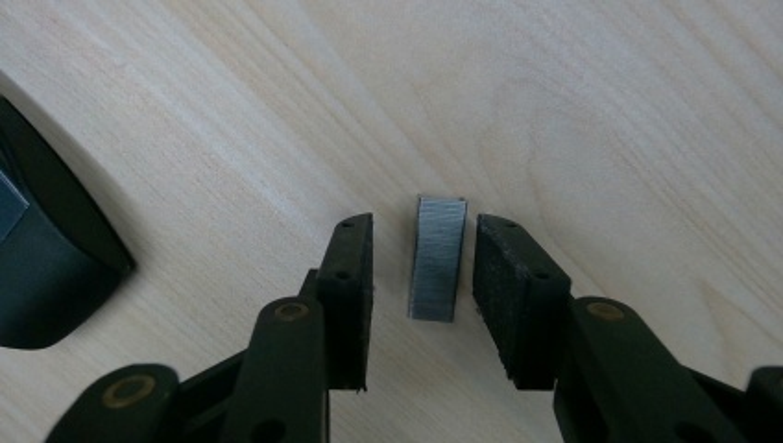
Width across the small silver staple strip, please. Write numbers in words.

Twelve millimetres

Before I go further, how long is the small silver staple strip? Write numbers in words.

Thirty-five millimetres

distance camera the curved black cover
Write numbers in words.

One hundred seven millimetres

